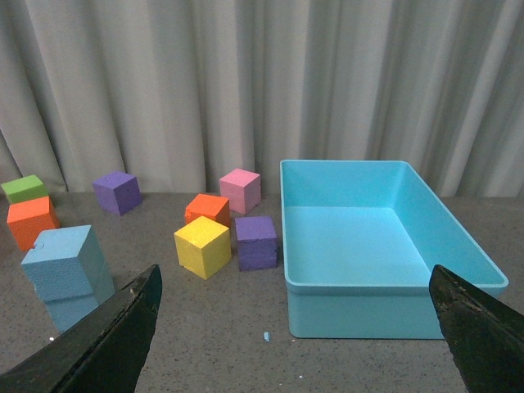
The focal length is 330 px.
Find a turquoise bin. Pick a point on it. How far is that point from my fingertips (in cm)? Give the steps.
Where the fingertips would meet: at (288, 273), depth ≈ 10.0 cm
Turquoise bin: at (368, 231), depth ≈ 58.9 cm
Forward = object depth - fingertip depth = 58.9 - 10.0 = 48.9 cm
Right of the fingertips ≈ 18.4 cm
Down from the fingertips ≈ 3.3 cm
Distance = √(forward² + right² + down²) = √(48.9² + 18.4² + 3.3²) = 52.4 cm
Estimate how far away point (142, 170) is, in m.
0.714
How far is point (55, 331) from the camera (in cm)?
40.8
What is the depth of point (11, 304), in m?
0.444
